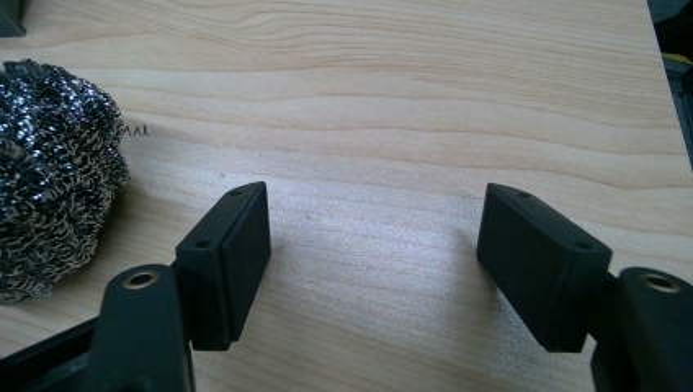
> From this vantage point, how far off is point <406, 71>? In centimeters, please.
14 centimeters or so.
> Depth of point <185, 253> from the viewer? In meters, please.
0.06 meters.
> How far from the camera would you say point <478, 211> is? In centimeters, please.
Roughly 11 centimeters.
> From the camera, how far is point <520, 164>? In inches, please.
I'd estimate 5 inches.
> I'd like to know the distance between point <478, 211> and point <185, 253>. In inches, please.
I'd say 3 inches.
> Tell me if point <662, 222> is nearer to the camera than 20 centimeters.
yep
